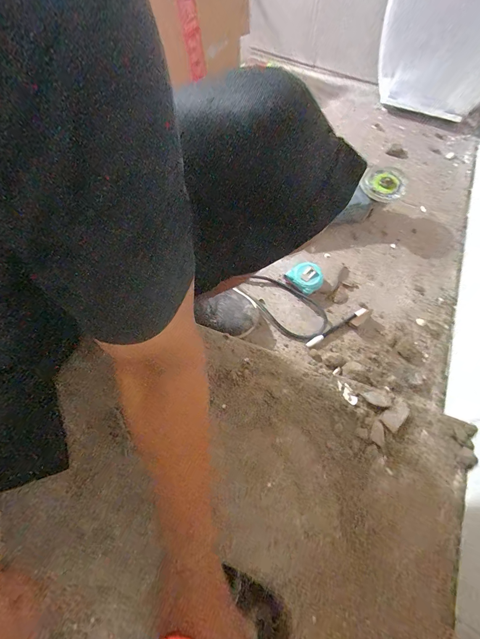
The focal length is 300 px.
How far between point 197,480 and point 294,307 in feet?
1.20

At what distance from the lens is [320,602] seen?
1.261 feet

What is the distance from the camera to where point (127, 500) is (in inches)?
17.00

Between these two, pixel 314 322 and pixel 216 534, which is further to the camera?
pixel 314 322

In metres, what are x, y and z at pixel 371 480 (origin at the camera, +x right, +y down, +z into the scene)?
(0.191, 0.234, 0.436)

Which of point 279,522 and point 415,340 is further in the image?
point 415,340

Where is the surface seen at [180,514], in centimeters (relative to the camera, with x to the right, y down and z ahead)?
(-8.6, 28.0, 43.0)

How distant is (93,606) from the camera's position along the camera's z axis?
1.237 feet

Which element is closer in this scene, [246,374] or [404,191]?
[246,374]

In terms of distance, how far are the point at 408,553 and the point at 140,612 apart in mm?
356

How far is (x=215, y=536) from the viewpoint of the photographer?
1.368 feet

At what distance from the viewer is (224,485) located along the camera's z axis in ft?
1.43

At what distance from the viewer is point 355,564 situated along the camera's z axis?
0.40 m

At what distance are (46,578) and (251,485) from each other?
281 mm

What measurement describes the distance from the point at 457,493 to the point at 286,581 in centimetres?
27.0

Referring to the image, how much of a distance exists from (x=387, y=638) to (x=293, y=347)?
1.360ft

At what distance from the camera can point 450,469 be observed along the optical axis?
0.44 metres

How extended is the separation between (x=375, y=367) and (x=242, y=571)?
398mm

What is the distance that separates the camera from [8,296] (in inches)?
14.30

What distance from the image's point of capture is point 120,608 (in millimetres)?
379

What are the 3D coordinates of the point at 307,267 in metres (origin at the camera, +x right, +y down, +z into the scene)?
(0.139, -0.108, 0.622)
